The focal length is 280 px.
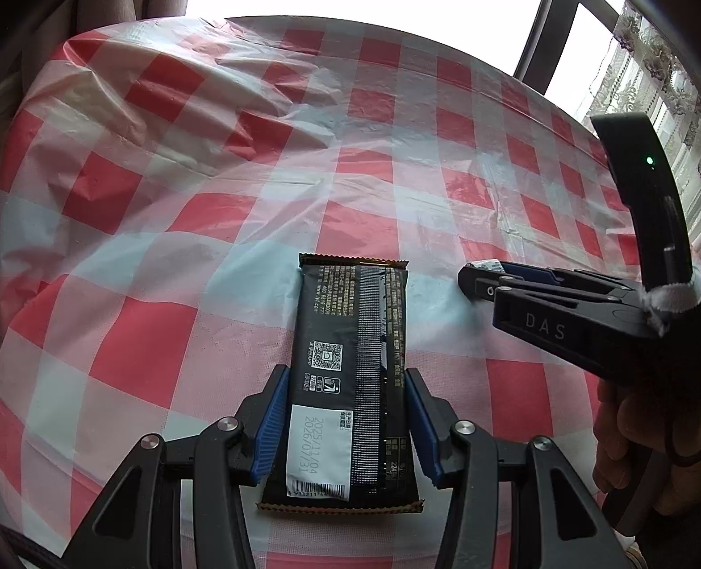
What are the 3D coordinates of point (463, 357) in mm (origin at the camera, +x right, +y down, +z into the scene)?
(67, 42, 149)

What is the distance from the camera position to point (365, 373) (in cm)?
11.1

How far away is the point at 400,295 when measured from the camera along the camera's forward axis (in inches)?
5.23

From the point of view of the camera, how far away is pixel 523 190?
0.290 metres

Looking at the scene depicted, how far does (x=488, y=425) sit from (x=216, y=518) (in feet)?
0.458

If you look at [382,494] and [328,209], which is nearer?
[382,494]

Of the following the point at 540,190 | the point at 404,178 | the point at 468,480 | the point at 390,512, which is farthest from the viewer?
the point at 540,190

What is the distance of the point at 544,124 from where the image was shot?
1.039ft

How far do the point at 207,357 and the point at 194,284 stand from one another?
4.7 cm

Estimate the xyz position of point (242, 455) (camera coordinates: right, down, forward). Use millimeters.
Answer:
(-30, 48, 62)

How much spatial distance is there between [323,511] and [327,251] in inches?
5.73

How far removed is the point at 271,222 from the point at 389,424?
14.9 centimetres

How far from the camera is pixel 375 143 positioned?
281 mm

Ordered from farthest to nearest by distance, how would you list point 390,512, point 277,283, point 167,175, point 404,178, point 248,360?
point 404,178, point 167,175, point 277,283, point 248,360, point 390,512

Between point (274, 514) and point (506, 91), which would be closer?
point (274, 514)

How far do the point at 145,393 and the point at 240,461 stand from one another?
0.267 feet

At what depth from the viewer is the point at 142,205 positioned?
17.0cm

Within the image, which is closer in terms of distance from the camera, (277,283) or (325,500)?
(325,500)

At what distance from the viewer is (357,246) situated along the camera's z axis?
185 millimetres

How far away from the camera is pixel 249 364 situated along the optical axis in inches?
4.83

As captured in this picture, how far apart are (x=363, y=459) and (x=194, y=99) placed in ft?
0.952

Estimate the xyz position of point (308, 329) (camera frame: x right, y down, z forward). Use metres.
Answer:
(-0.019, 0.020, 0.121)

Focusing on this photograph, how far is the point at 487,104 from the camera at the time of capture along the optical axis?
30.7 centimetres
